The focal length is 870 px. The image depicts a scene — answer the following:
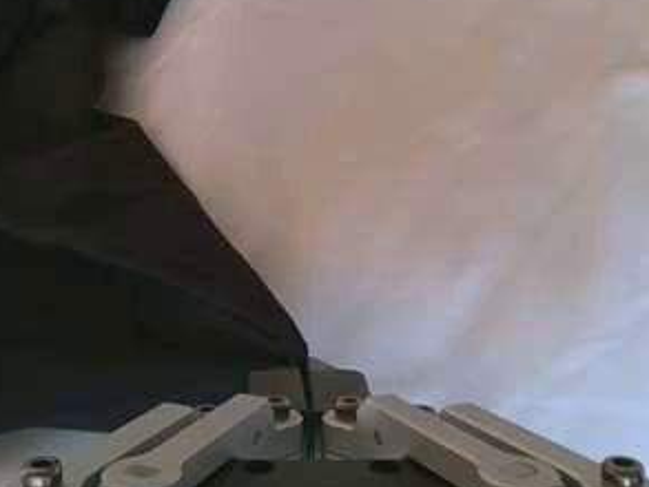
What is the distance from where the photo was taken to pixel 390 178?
32.0 cm

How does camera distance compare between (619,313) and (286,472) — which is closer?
(286,472)

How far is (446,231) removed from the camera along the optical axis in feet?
0.975

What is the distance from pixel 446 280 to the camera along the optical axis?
0.285 metres

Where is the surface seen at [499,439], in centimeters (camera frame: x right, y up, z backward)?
(3.0, -3.4, -15.5)

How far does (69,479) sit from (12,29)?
337mm

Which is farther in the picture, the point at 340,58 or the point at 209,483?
the point at 340,58

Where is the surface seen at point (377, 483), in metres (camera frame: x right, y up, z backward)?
(0.008, -0.039, -0.144)

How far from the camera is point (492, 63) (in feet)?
1.103

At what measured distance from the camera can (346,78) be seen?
360mm

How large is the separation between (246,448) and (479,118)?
197 mm

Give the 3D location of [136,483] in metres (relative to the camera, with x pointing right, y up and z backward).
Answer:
(-0.028, -0.035, -0.127)

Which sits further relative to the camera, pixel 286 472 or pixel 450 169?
pixel 450 169

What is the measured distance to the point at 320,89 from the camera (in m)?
0.362

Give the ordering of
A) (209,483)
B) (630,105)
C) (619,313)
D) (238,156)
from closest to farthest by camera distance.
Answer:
(209,483) → (619,313) → (630,105) → (238,156)

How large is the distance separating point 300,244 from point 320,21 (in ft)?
0.409

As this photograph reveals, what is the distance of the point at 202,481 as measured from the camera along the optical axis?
0.142 metres

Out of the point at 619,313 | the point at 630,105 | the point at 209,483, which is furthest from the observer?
the point at 630,105

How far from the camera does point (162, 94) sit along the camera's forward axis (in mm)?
407

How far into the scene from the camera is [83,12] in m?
0.436

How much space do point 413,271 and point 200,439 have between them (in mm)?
154

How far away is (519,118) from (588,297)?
0.080 m

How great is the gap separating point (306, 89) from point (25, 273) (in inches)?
5.41
